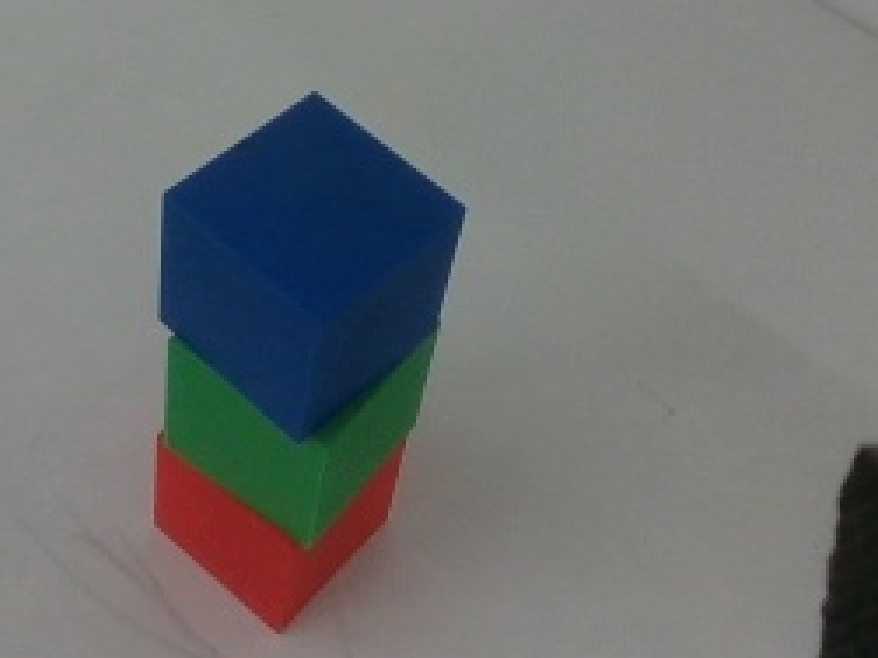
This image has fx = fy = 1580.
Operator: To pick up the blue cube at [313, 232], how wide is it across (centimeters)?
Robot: 6.6cm
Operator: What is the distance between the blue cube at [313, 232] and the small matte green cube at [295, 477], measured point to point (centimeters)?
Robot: roughly 7.2cm
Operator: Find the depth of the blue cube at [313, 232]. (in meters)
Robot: 0.346m from the camera.
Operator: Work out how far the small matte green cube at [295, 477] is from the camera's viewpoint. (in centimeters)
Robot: About 38.4cm from the camera.
